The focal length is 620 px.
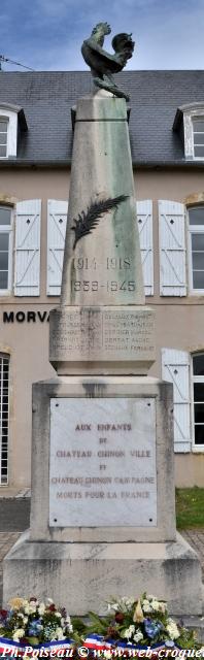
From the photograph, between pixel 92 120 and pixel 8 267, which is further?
pixel 8 267

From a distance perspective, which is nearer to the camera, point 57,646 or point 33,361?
point 57,646

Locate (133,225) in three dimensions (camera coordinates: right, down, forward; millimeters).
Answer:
(207, -687, 4059)

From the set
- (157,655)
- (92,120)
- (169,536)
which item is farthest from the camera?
(92,120)

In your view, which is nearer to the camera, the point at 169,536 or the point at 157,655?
the point at 157,655

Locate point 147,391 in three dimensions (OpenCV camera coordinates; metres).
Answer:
(0.27, 0.36, 3.67)

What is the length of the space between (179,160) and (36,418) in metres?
9.54

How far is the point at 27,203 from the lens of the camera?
39.2 feet

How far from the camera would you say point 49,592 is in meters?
3.41

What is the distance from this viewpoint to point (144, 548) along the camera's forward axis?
349 centimetres

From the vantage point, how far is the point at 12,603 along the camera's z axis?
292 centimetres

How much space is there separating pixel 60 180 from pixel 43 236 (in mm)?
1187

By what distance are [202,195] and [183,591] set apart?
31.9 ft

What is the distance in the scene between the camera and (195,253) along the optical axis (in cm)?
1219

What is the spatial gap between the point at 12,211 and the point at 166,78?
6.07m

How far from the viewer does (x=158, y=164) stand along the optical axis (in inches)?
469

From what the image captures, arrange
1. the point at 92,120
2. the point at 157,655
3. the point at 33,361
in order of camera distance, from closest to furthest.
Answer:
the point at 157,655 < the point at 92,120 < the point at 33,361

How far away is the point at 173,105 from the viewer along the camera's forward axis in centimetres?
1433

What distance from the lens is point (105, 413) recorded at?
367cm

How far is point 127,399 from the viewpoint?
3678 millimetres

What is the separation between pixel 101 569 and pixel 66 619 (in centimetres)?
56

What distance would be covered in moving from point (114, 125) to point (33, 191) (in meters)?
8.10

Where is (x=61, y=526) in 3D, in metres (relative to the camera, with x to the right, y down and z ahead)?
(-0.23, 1.13, 3.56)
